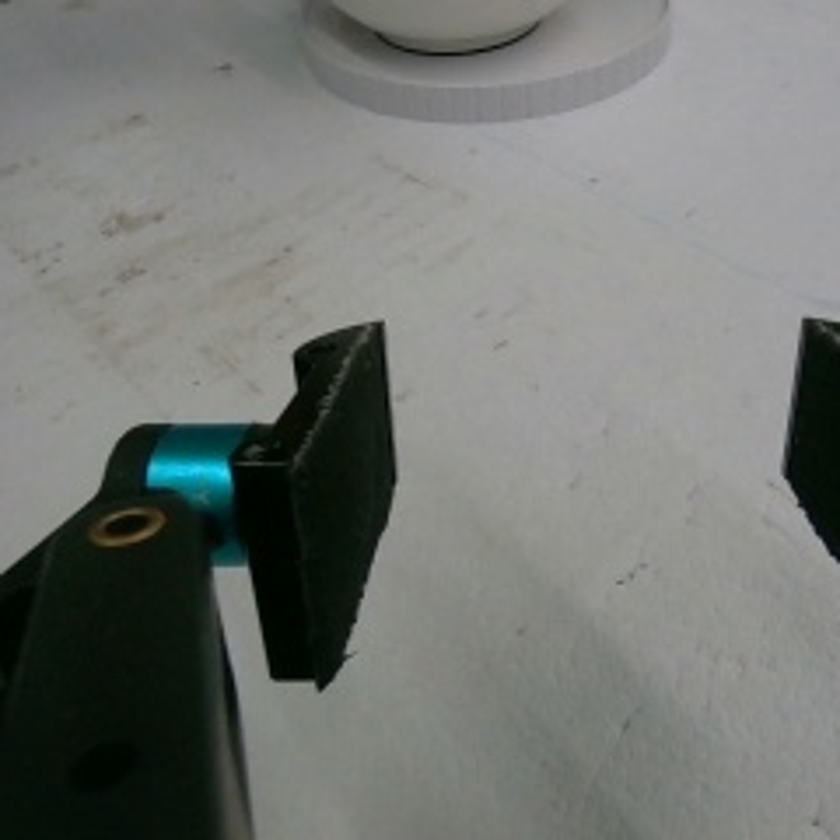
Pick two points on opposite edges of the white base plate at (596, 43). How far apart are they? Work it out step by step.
Actual span ≈ 14.8 cm
Opposite edges: (309, 61), (659, 61)
Span in the image = 659 - 309 = 350 px
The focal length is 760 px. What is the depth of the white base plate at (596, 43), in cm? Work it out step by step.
Distance = focal length * actual span / span in the image = 760 * 14.8 / 350 = 32.1 cm
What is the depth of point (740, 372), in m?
0.208
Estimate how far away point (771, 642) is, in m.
0.158
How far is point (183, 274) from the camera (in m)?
0.245
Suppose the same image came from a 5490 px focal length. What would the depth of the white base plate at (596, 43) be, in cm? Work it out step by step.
Distance = focal length * actual span / span in the image = 5490 * 14.8 / 350 = 232.1 cm
